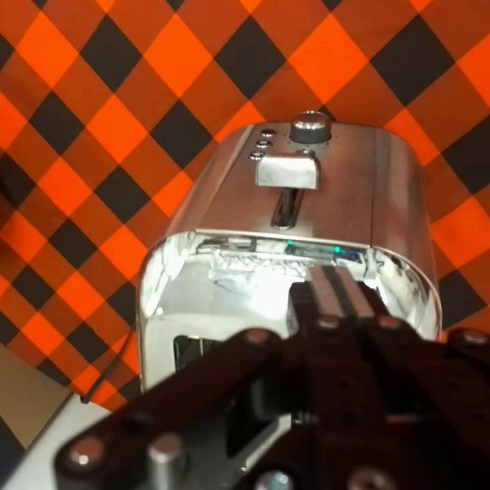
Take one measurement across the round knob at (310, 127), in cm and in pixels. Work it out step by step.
Real size ≈ 2.4 cm
Opposite edges: (290, 127), (330, 127)
Apparent size = 330 - 290 = 40 px
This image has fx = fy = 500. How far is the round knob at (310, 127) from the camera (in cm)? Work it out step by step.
Distance from the camera = focal length * real size / apparent size = 500 * 2.4 / 40 = 30.0 cm
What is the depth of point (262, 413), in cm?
12.5
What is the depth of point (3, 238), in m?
0.500
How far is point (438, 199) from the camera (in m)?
0.360
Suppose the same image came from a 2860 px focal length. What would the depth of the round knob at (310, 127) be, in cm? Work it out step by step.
Distance from the camera = focal length * real size / apparent size = 2860 * 2.4 / 40 = 171.6 cm
